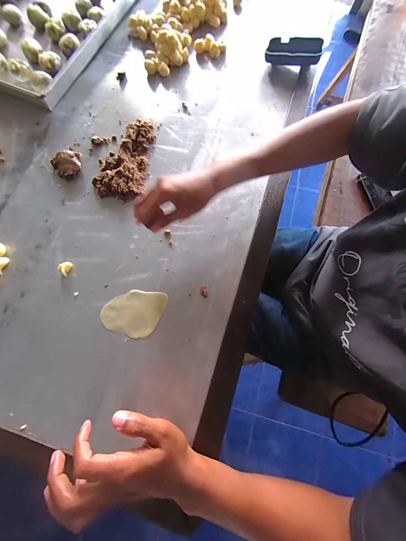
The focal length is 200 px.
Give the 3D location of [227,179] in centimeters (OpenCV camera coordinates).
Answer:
(3.5, -13.0, 28.9)

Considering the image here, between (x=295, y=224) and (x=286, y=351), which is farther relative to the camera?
(x=295, y=224)

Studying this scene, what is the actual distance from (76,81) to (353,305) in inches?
26.95

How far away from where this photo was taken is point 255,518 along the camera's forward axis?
0.765ft

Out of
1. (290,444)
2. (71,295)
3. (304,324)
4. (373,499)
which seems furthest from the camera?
(290,444)

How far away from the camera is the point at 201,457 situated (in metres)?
0.249

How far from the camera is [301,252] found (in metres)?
0.419

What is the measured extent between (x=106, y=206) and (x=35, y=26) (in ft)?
1.606

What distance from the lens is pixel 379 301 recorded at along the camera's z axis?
0.240m

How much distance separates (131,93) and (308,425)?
4.326ft

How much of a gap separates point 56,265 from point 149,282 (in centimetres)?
16.4

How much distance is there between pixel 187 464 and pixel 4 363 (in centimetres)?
30.6

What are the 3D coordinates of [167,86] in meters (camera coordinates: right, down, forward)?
(-0.074, -0.388, 0.426)

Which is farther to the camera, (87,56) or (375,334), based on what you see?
(87,56)

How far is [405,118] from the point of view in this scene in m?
0.222

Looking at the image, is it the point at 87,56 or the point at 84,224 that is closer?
the point at 84,224

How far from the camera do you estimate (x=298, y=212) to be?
113.8 centimetres

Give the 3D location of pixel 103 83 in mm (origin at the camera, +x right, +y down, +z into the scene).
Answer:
(-214, -402, 434)

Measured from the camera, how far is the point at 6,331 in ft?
1.055

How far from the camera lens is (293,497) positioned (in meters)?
0.259

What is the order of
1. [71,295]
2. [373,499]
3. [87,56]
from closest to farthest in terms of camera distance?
[373,499] → [71,295] → [87,56]

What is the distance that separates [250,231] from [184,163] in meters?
0.185

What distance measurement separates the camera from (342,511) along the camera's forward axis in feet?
0.848
